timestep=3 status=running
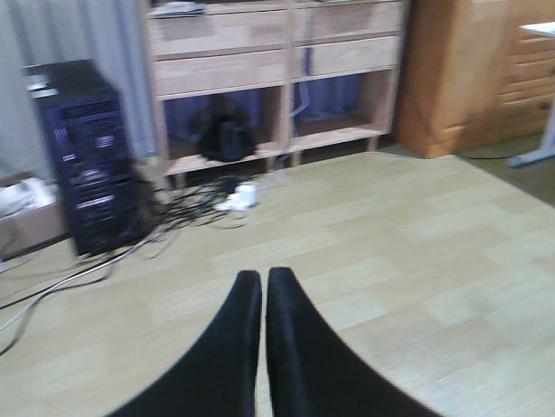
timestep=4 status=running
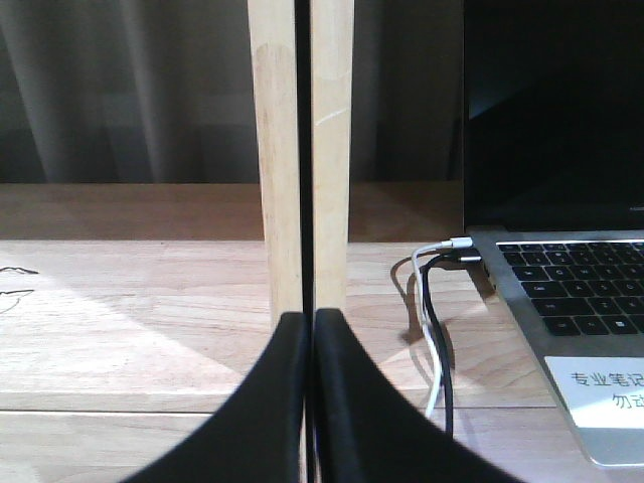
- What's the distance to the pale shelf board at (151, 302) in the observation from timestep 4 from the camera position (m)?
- 0.37 metres
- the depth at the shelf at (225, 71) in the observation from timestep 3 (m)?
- 1.72 metres
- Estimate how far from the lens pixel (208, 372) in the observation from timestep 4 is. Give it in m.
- 0.31 metres
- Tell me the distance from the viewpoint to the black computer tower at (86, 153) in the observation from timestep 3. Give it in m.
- 1.40 metres
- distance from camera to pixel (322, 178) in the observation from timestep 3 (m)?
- 2.10 metres
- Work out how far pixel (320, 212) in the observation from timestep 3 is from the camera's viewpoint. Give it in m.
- 1.86 metres
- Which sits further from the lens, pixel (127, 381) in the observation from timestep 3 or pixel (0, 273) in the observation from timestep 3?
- Pixel (0, 273) in the observation from timestep 3
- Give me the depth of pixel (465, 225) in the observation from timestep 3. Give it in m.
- 1.78 metres
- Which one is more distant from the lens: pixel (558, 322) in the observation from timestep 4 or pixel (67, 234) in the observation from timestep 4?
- Pixel (67, 234) in the observation from timestep 4
